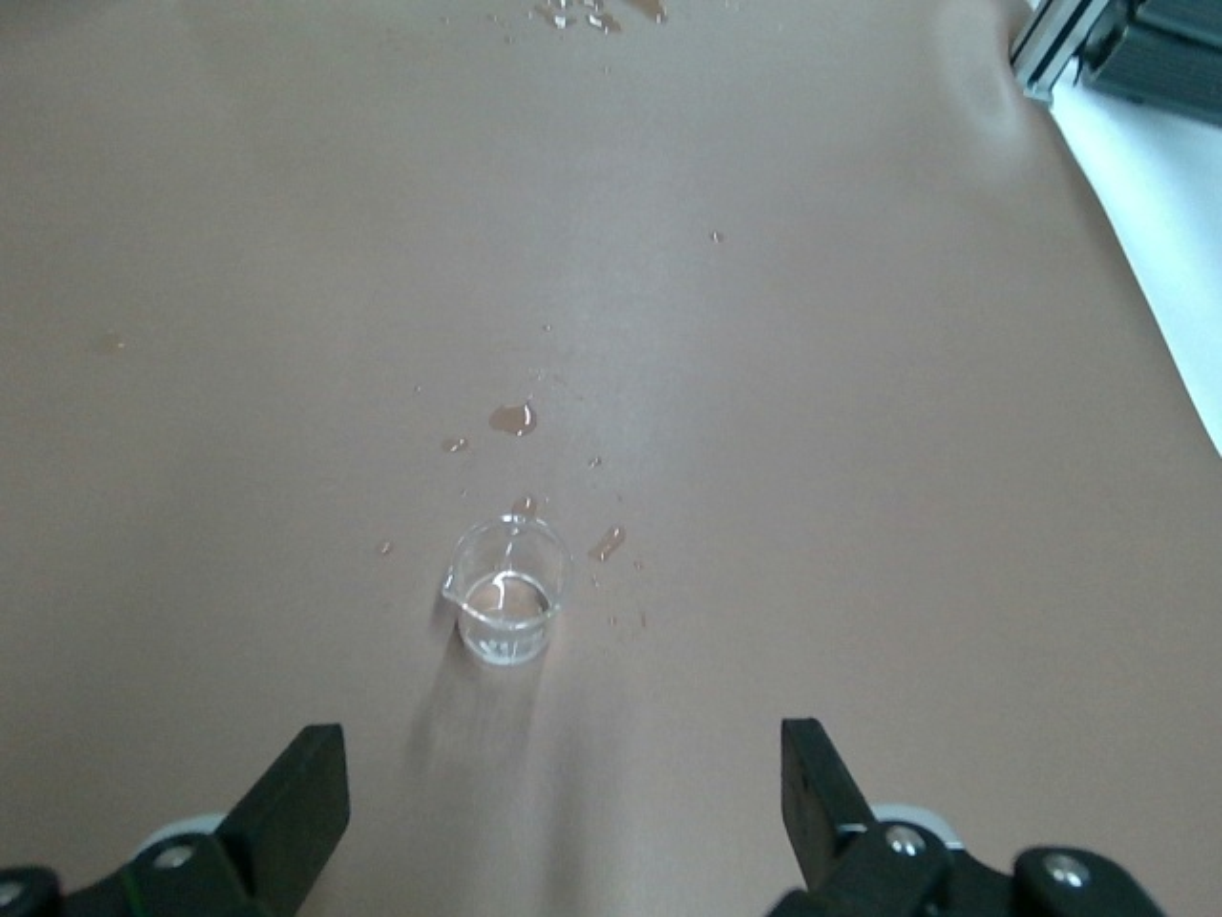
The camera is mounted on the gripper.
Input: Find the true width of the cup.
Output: Approximately 5.8 centimetres.
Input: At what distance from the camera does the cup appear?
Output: Approximately 36.1 centimetres.
